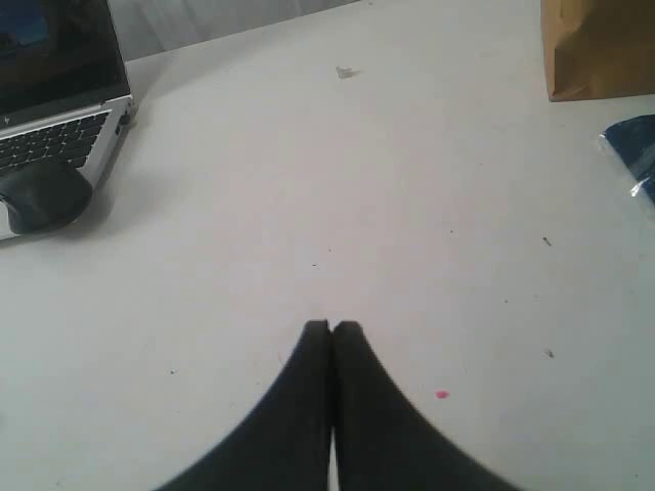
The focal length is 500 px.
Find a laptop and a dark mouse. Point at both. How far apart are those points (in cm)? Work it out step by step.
Laptop: pixel (67, 102), depth ≈ 44.2 cm
Dark mouse: pixel (44, 196), depth ≈ 31.6 cm
Offset across the image ≈ 10.1 cm
Depth offset = 44.2 - 31.6 = 12.6 cm
Straight-line distance = √(offset across the image² + depth offset²) = √(10.1² + 12.6²) = 16.1 cm
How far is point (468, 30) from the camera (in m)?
0.459
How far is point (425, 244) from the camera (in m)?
0.269
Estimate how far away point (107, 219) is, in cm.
35.4
